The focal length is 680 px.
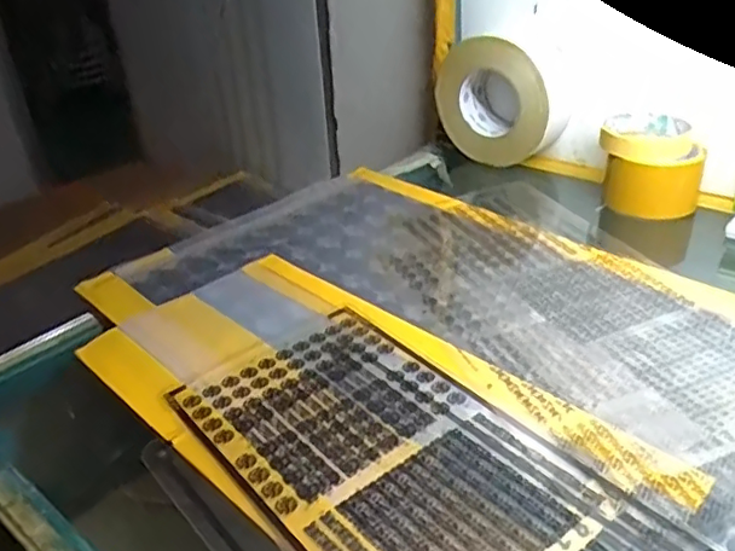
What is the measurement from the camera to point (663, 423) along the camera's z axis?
16.16 inches

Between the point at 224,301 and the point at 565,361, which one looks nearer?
the point at 565,361

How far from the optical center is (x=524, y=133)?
74.7 centimetres

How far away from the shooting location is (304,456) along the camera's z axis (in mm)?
404

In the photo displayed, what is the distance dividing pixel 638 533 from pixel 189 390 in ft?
0.940

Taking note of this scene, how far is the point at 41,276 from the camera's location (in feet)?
3.406

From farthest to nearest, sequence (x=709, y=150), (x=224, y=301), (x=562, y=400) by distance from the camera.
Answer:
(x=709, y=150)
(x=224, y=301)
(x=562, y=400)

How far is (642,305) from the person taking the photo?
0.524 m

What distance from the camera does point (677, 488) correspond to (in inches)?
14.45

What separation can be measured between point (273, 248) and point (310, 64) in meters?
0.665

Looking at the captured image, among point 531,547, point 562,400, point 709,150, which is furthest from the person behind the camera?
point 709,150

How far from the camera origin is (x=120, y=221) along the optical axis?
3.809ft

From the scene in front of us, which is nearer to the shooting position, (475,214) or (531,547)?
(531,547)

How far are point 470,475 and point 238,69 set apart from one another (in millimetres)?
1020

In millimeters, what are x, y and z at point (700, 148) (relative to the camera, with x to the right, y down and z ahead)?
(318, -122, 651)

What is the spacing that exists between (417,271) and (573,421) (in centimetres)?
21.1

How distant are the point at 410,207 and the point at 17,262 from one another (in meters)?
0.678

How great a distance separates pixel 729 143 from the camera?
64.9 centimetres

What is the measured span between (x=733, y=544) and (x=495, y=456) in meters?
0.125

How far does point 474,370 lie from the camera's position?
1.514ft

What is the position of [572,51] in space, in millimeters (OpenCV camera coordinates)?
(216, -237, 720)

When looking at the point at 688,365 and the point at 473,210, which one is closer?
the point at 688,365

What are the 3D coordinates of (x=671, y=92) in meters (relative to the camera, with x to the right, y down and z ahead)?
(0.316, -0.190, 0.708)
